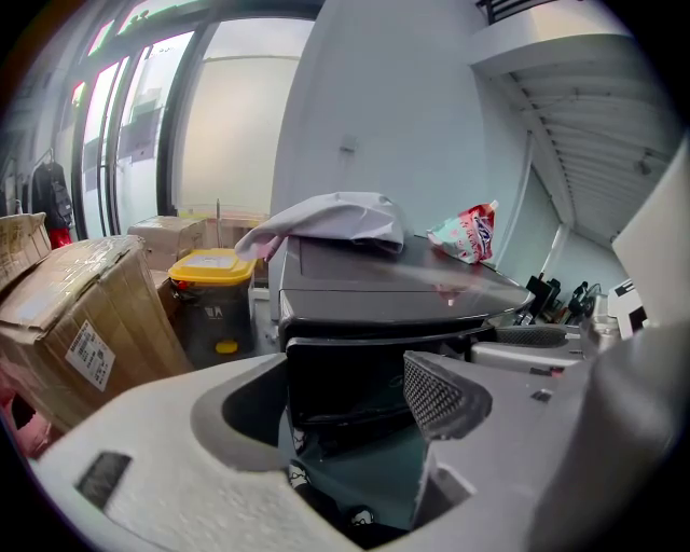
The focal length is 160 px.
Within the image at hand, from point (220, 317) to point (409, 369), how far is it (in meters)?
0.873

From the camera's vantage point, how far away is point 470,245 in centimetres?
37.4

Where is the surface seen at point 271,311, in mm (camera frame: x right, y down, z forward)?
(-533, 272, 1116)

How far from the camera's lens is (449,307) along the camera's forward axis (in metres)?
0.148

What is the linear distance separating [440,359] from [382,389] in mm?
61

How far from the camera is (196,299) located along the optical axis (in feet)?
1.880

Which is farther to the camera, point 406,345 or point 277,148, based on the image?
point 277,148

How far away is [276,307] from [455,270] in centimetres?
111.3

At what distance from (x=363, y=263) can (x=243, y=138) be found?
1305mm

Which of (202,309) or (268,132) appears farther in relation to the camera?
(268,132)

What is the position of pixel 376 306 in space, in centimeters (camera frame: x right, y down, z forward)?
(2.7, 2.7, 13.0)

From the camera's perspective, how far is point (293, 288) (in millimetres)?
130

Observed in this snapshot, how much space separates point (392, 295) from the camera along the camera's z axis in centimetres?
15.1

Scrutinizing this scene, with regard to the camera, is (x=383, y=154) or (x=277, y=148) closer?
(x=277, y=148)

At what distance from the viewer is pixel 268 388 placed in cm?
7.9

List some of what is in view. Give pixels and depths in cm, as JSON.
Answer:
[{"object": "white cloth", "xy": [333, 222], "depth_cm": 24.7}]

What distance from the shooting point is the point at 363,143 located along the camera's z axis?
772 mm

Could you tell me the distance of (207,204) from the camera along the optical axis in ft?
3.117
